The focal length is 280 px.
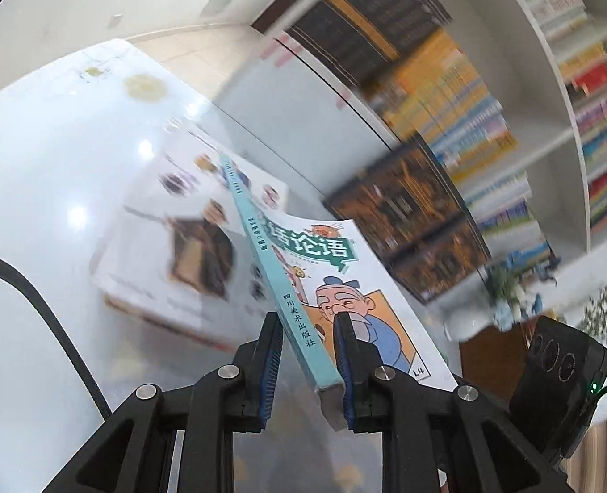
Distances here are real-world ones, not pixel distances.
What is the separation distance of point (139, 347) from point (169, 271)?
7.8cm

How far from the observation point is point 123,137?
26.9cm

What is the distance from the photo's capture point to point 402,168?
46.1cm

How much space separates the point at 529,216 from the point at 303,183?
63.1cm

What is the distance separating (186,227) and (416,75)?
45.9 centimetres

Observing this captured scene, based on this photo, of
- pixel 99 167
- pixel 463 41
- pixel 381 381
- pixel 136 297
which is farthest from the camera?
pixel 463 41

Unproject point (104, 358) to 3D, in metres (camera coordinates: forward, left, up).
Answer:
(0.165, 0.162, -0.091)

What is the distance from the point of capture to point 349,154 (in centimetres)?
48.3

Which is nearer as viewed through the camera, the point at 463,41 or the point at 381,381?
the point at 381,381

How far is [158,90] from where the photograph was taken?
34.7 cm

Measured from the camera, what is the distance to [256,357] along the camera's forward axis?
0.089m

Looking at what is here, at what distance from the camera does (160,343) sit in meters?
0.209

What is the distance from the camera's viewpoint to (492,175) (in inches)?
18.38

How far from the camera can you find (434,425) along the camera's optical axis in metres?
0.064

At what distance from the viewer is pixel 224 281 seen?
0.717 ft

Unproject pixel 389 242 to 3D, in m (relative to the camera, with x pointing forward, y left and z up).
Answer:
(0.570, -0.185, 0.009)

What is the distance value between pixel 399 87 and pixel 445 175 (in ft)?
0.612

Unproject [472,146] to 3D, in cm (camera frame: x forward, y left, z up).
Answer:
(47.2, -35.7, 21.3)

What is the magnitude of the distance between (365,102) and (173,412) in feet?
1.667

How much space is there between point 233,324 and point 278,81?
38.8 cm

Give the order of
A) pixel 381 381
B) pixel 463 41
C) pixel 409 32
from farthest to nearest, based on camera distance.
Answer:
pixel 463 41
pixel 409 32
pixel 381 381

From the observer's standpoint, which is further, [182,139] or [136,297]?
[182,139]
